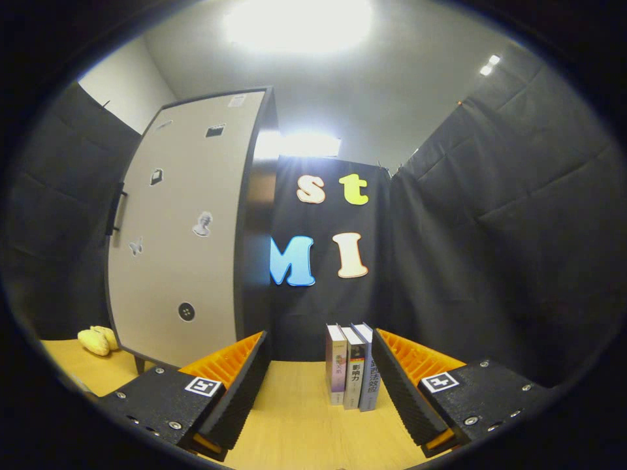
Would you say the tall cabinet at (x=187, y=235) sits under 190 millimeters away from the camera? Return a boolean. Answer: False
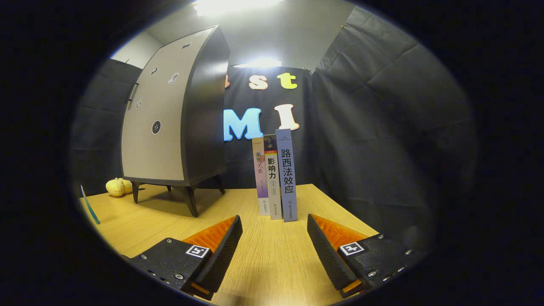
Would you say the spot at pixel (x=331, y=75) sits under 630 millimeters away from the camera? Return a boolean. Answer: False
